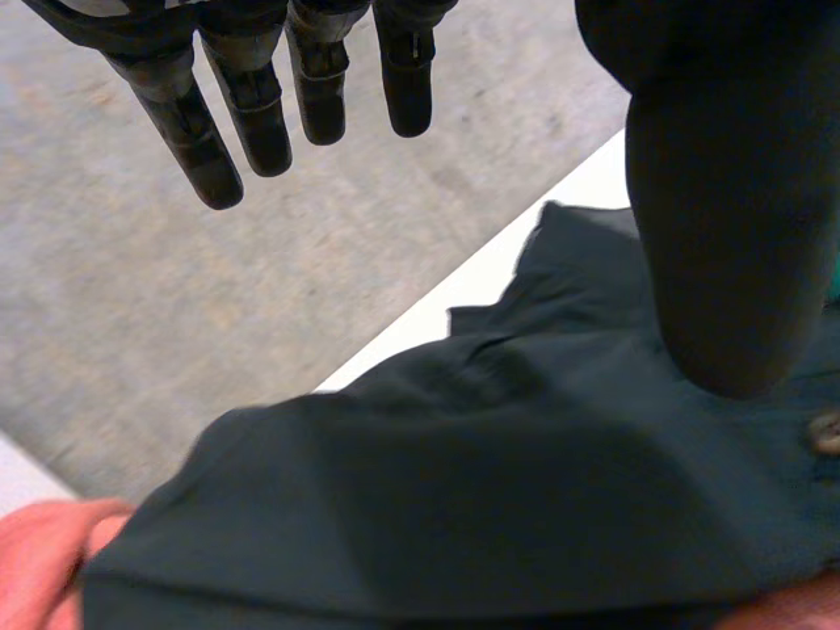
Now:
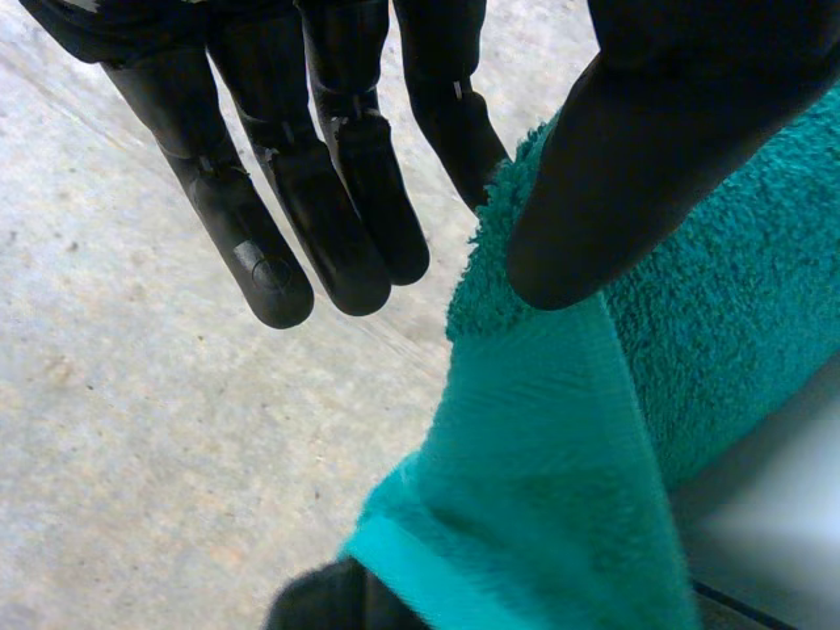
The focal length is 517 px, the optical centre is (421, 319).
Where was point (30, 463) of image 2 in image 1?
[60, 174]
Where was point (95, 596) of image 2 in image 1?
[98, 312]
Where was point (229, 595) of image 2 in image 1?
[214, 350]
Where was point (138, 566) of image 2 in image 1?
[140, 299]
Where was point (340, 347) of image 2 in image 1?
[369, 166]
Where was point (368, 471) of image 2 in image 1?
[361, 287]
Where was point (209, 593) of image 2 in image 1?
[197, 343]
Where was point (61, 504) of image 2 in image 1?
[81, 221]
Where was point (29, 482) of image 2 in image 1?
[55, 191]
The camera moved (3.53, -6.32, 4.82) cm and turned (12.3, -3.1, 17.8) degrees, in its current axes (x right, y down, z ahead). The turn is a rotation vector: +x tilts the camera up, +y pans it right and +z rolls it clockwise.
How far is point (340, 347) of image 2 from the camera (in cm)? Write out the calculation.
Match in image 1: (369, 166)
Lens distortion: small
Corrected for the turn = (369, 166) rotated by (-12.3, 3.1, -17.8) degrees = (372, 298)
Disparity in y = 298 − 347 = -49 px
Pixels from centre = 298 − 319 = -21 px
Depth = (focal length × move down − pixels from centre × move ahead) / disparity = (517 × (-6.32) − (-21) × 4.82) / (-49) = (-3267.44 − (-101.22)) / (-49) = -3166.22 / (-49) = 64.6 cm
